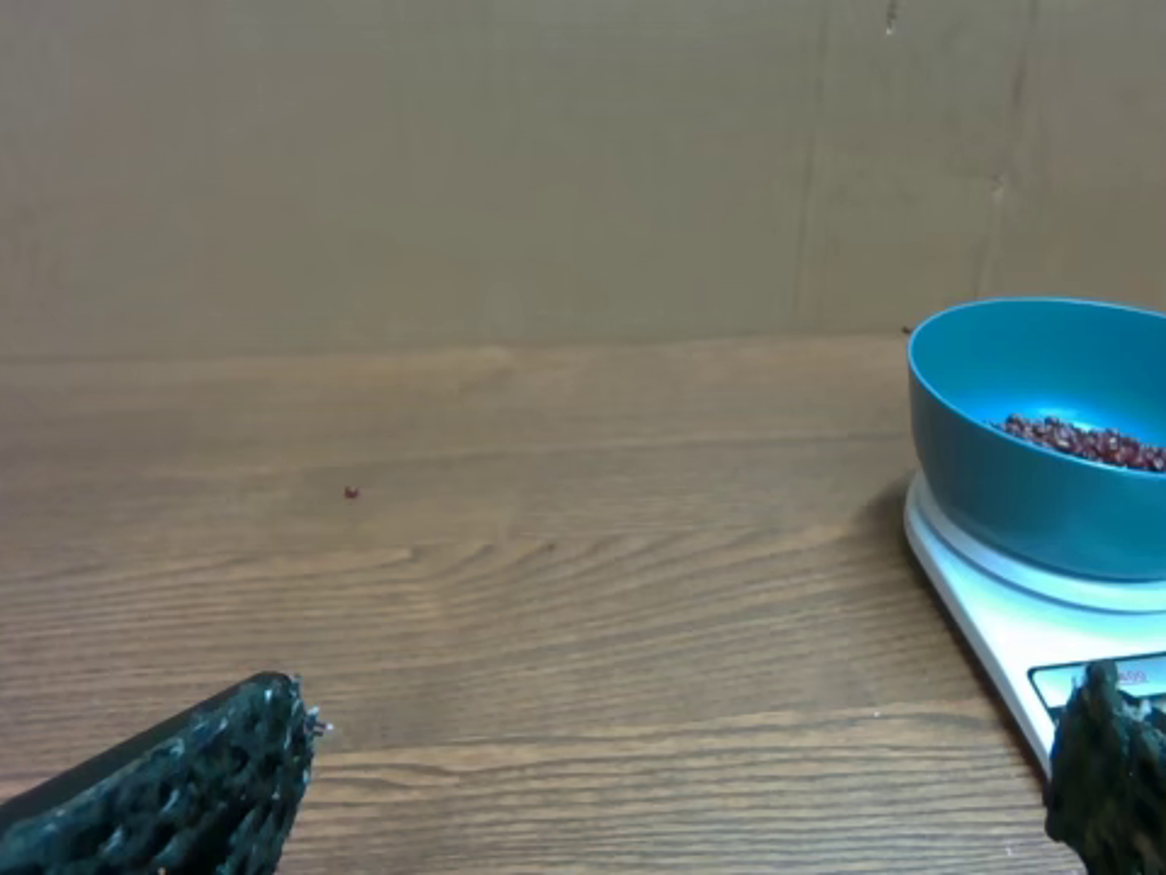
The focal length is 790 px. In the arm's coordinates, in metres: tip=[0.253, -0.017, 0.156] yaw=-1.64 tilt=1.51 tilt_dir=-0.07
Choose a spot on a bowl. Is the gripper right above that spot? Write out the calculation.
Bowl: pixel (1106, 365)
Where the gripper would land: below the picture
Error right in the picture ≈ 0.214 m
Error up in the picture ≈ 0.301 m
Picture right, in the arm's axes = (cos(yaw), sin(yaw)) = (cos(-1.64), sin(-1.64)) = (-0.069, -0.998)
Picture up, in the arm's axes = (-sin(yaw), cos(yaw)) = (0.998, -0.069)
Move = error right × picture right + error up × picture up = 0.214 × (-0.069, -0.998) + 0.301 × (0.998, -0.069) = (0.286, -0.234) m
New position = tip + move = (0.253, -0.017) + (0.286, -0.234) = (0.539, -0.251) m
Length of the move = √(0.286² + (-0.234)²) = 0.370 m
Lined up (within 0.02 m)? 0.370 ≥ 0.02, so no
